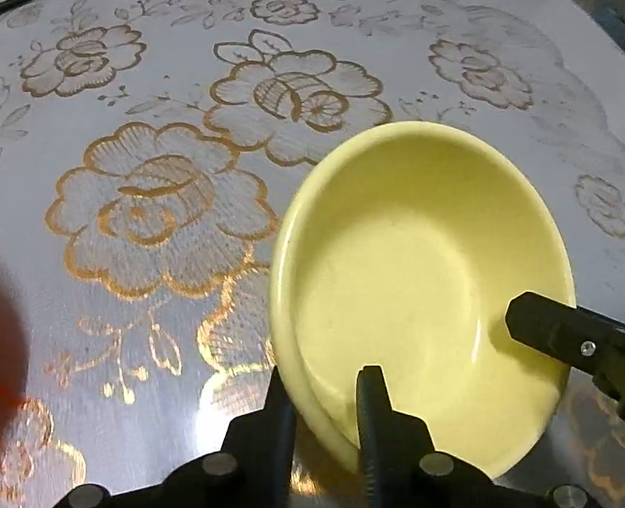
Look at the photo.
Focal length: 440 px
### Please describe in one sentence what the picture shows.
Black gripper fingers hold the rim of a tilted, empty yellow bowl above a shiny, pale surface decorated with golden floral patterns, while another black gripper-like part reaches in from the right.

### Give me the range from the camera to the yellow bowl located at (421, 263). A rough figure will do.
Depth: 7 in.

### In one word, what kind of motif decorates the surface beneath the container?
Flowers

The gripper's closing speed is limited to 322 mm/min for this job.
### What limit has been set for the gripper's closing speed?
322 mm/min

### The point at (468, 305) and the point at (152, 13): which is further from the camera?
I'd go with the point at (152, 13).

